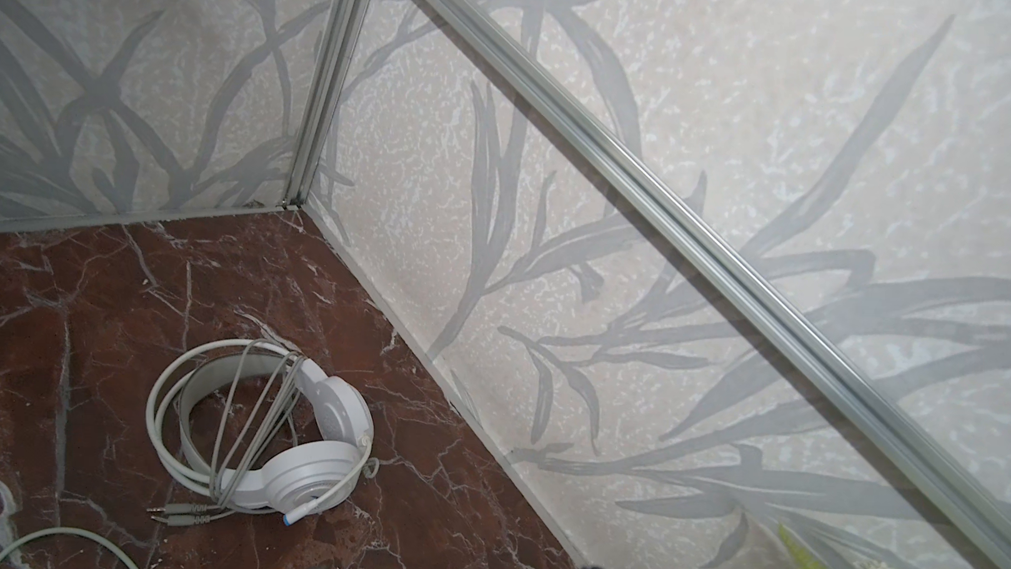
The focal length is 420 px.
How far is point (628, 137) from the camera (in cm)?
45.9
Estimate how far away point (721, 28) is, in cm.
38.9
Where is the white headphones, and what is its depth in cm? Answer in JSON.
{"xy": [303, 480], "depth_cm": 38.9}
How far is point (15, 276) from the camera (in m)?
0.453
